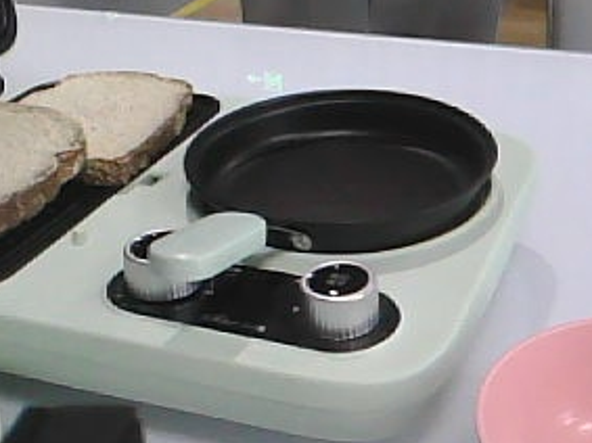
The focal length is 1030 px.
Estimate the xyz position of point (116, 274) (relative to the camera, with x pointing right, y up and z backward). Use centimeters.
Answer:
(-8.1, -2.4, -47.5)

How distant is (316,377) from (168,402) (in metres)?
0.078

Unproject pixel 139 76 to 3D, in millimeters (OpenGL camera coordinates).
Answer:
(-100, 94, -672)

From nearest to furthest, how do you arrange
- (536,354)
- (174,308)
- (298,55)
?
(536,354) < (174,308) < (298,55)

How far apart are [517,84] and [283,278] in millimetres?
424

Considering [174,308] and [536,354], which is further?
[174,308]

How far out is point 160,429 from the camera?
1.558ft

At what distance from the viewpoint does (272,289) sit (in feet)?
1.499

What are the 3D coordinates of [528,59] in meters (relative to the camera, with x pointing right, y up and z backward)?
(0.199, 0.139, -0.867)

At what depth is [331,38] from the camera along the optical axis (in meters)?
0.940

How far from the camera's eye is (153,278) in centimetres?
45.0

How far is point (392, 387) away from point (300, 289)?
2.87 inches

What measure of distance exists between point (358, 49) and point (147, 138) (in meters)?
0.375

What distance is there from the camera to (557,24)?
1.234 meters

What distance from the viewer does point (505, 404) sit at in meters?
0.398

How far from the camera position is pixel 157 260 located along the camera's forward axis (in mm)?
414

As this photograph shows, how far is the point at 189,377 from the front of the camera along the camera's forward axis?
43.1 cm

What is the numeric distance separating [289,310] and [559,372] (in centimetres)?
11.6

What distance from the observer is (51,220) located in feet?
1.746

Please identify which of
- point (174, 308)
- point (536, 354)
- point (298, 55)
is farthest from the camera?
point (298, 55)

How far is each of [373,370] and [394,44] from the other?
56.3 centimetres

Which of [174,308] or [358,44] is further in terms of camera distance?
[358,44]
